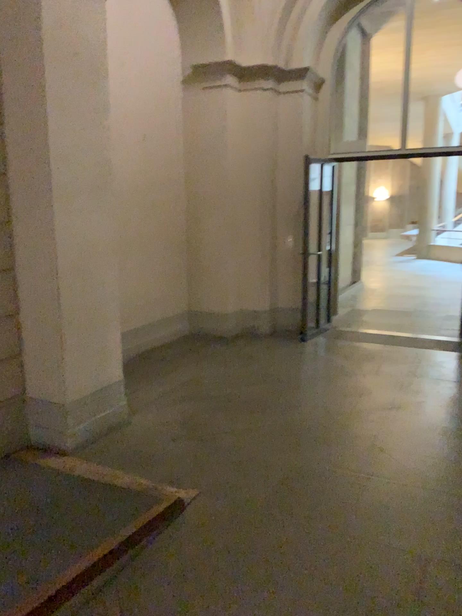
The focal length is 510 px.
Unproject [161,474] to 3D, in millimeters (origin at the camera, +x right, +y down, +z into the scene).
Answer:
(-413, 980, 3006)

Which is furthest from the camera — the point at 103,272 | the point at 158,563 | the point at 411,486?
the point at 103,272

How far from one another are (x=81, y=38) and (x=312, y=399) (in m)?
3.03

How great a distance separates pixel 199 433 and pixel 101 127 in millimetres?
2131

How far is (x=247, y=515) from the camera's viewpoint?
260 cm

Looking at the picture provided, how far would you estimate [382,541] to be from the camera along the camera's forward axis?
239 cm

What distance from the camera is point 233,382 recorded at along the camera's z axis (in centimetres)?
458

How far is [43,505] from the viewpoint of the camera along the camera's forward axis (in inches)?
103

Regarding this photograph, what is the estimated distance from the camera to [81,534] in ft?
7.70

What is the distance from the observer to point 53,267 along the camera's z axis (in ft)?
10.1

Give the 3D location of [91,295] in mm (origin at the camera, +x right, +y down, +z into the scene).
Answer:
(-918, -67, 3363)

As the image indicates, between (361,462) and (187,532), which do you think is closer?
(187,532)

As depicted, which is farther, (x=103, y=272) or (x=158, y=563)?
(x=103, y=272)

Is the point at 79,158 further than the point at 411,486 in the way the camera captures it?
Yes

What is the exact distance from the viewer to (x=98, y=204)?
3.35m

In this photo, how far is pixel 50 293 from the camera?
3.13 metres

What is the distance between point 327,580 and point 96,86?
3010 mm

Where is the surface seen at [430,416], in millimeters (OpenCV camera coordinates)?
(1481, 820, 3836)

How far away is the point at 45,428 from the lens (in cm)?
330

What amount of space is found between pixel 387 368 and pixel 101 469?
9.76 feet

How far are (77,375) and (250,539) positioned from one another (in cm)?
155

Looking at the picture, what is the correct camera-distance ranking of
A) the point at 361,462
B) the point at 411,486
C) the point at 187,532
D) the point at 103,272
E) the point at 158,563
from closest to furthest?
the point at 158,563 → the point at 187,532 → the point at 411,486 → the point at 361,462 → the point at 103,272

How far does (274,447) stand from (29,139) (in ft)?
7.97
